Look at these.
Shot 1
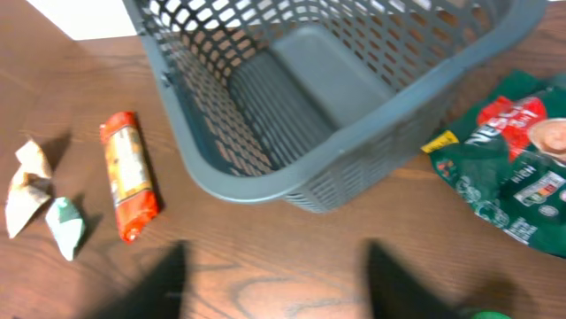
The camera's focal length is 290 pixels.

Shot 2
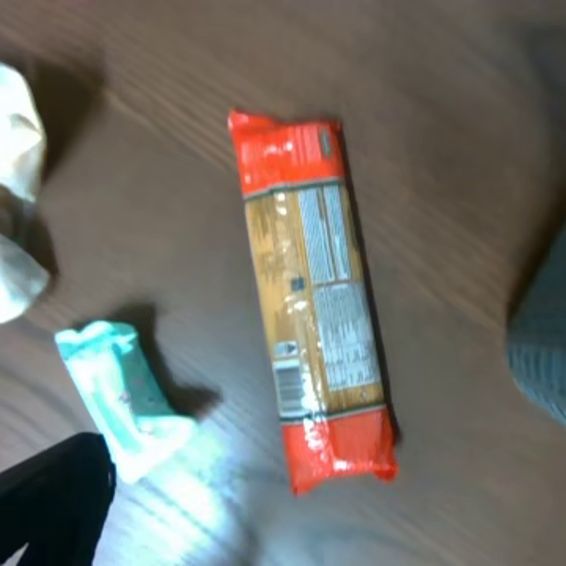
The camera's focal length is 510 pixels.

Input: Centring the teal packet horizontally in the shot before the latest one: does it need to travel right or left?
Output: left
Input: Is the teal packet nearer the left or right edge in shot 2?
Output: left
